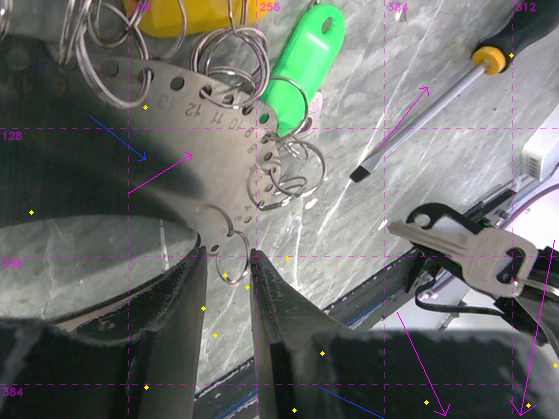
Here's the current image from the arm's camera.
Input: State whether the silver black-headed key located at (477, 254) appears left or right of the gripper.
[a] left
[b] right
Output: b
